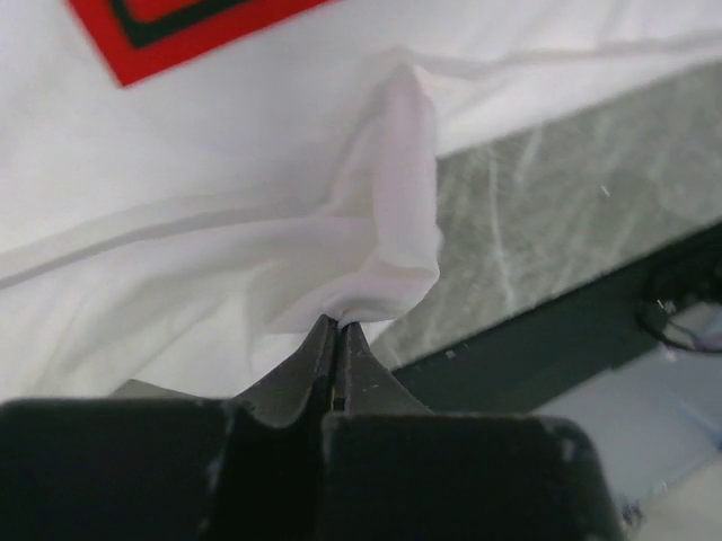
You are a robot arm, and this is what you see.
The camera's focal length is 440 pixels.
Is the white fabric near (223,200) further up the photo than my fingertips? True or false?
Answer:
true
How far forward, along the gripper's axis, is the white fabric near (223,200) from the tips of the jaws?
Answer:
6 centimetres
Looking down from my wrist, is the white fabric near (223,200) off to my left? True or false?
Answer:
true
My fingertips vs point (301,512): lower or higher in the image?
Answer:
higher
